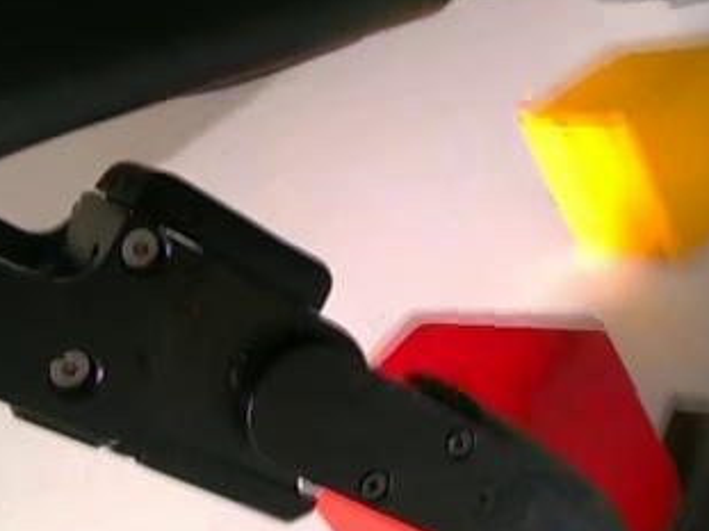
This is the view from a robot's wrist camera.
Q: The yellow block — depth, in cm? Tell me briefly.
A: It's roughly 21.2 cm from the lens.
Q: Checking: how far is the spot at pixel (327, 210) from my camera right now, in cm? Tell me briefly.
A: 37.8 cm or so.
